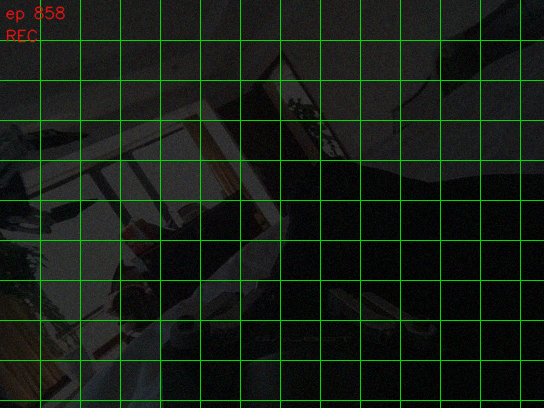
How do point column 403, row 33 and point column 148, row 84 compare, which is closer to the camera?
point column 403, row 33
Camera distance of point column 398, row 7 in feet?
11.1
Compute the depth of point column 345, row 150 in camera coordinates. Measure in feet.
15.4
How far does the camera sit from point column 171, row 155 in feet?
17.2
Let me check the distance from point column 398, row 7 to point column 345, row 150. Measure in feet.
5.8
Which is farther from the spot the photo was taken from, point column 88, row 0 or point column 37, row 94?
point column 37, row 94
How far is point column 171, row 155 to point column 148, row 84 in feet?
4.3
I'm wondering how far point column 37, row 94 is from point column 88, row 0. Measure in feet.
3.5
